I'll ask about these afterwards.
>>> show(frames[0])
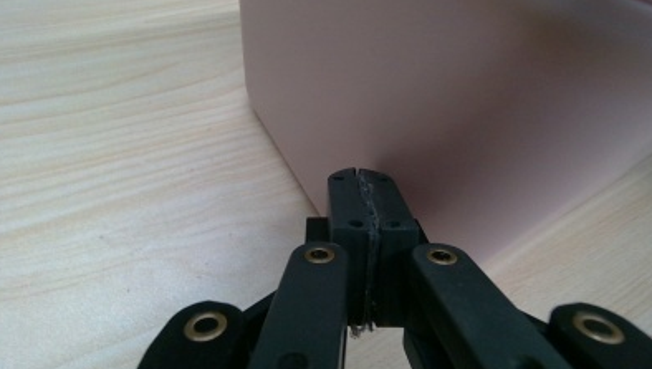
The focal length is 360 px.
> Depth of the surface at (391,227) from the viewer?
3.2 inches.
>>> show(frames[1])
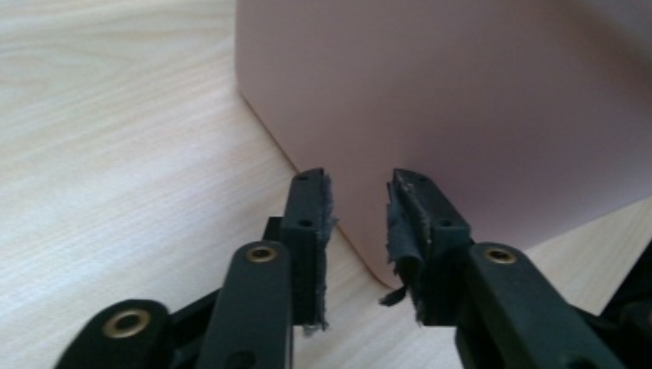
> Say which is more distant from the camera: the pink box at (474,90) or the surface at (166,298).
The surface at (166,298).
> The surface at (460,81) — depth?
3.2 inches.
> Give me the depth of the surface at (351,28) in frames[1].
3.4 inches.
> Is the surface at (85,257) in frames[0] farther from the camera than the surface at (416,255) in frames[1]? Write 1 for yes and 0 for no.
1
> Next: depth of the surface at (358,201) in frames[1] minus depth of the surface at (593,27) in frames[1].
2.6 inches.
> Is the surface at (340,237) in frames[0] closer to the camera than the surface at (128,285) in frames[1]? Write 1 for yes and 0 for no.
1
